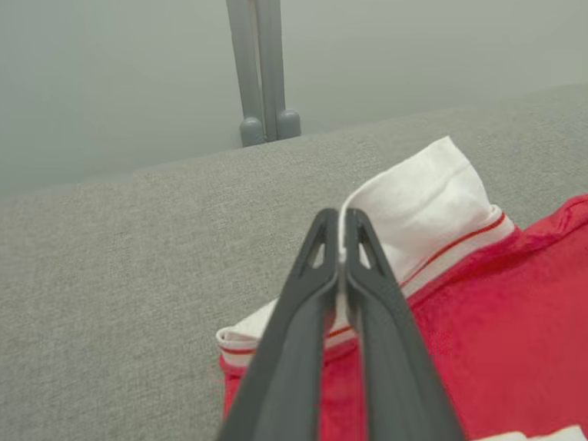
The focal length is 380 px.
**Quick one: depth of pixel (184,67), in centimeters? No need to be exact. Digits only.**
57

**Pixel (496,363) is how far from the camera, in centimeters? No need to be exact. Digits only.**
18

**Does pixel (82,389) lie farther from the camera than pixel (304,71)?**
no

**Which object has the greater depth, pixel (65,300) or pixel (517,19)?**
pixel (517,19)

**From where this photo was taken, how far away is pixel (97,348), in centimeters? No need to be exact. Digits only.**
20

